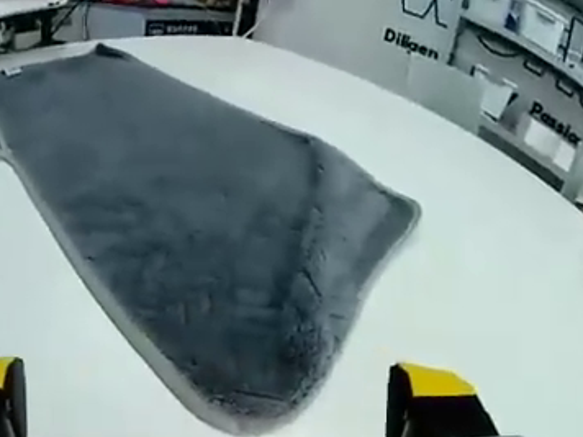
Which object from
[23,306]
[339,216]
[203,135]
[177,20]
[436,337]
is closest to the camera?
[23,306]

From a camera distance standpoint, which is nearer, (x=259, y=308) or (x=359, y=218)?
(x=259, y=308)

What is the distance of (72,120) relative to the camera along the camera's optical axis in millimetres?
340

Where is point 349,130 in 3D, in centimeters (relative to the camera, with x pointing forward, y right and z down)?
(58.5, 10.5, -15.1)

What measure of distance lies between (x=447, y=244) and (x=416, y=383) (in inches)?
12.42

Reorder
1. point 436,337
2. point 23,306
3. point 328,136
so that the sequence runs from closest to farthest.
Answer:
1. point 23,306
2. point 436,337
3. point 328,136

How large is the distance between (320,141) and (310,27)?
2585mm

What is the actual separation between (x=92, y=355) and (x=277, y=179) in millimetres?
252

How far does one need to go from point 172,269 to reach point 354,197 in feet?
0.676

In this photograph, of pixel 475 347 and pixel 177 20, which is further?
pixel 177 20

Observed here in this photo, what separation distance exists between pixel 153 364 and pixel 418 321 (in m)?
0.201

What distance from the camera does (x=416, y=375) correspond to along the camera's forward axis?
9.6 centimetres

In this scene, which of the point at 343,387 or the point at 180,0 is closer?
the point at 343,387

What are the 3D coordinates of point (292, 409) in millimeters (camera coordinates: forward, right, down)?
(174, 6, 107)

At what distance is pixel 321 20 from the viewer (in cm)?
251.3

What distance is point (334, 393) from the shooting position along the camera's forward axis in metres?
0.191

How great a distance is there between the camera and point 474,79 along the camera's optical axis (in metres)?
1.414

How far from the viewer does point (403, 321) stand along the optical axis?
0.844 ft

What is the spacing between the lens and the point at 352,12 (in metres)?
2.388

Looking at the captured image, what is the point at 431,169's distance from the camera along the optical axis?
55.4 centimetres

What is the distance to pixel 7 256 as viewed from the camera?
18.1 centimetres

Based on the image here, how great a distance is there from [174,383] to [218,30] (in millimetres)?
2870

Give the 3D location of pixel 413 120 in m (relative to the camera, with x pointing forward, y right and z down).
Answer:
(0.817, 0.319, -0.239)
